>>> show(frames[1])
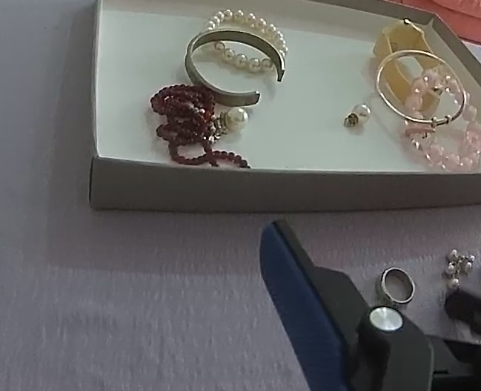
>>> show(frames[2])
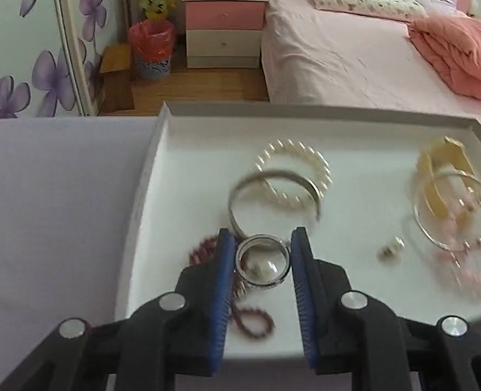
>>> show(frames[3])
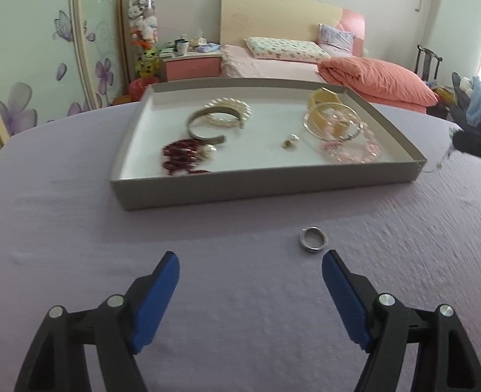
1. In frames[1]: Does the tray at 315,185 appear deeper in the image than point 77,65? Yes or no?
No
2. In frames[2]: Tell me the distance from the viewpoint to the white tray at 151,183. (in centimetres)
From the lens, the white tray at 151,183 is about 23 cm away.
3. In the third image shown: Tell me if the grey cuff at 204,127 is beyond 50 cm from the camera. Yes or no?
No
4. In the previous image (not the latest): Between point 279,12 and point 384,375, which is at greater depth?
Between point 279,12 and point 384,375, the one lying at greater depth is point 279,12.
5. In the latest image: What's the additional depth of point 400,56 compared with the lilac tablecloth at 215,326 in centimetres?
Relative to the lilac tablecloth at 215,326, point 400,56 is further back by 184 cm.
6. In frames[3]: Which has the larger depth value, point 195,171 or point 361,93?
Of point 195,171 and point 361,93, the one farther from the camera is point 361,93.
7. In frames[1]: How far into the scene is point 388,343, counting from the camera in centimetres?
Relative to the camera, point 388,343 sits at a depth of 8 cm.
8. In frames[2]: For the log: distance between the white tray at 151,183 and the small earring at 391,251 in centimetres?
The Euclidean distance from the white tray at 151,183 to the small earring at 391,251 measures 18 cm.
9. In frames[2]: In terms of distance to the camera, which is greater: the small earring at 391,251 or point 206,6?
For the small earring at 391,251 versus point 206,6, the deeper object is point 206,6.
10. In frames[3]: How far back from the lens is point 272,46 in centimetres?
The camera sees point 272,46 at a depth of 150 cm.
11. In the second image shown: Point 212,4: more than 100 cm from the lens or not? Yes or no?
Yes
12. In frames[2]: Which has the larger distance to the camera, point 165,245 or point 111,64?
Out of point 165,245 and point 111,64, the one further from the camera is point 111,64.
